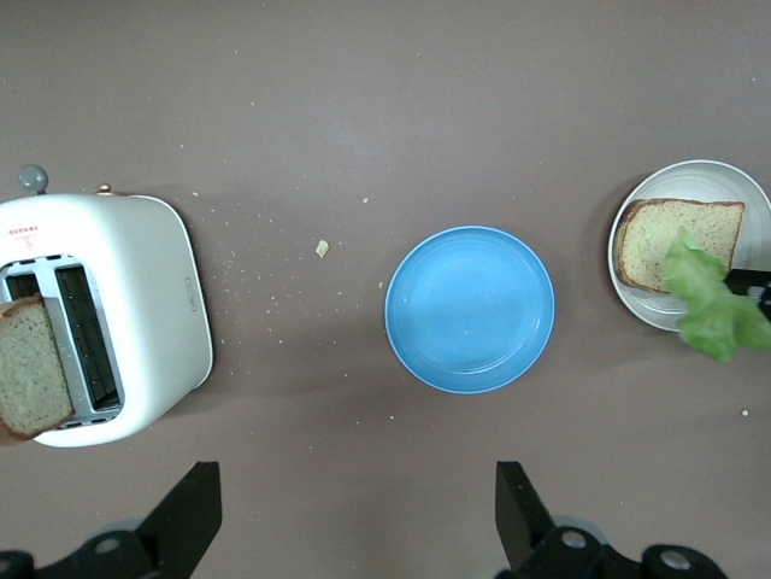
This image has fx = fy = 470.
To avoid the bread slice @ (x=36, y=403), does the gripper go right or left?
Right

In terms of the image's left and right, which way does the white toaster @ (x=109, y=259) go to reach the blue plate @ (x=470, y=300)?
Right

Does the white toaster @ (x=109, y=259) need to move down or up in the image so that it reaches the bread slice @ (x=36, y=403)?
Down

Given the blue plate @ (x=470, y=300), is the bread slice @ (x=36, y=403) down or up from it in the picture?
Down

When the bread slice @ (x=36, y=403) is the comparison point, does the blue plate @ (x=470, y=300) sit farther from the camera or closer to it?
Farther

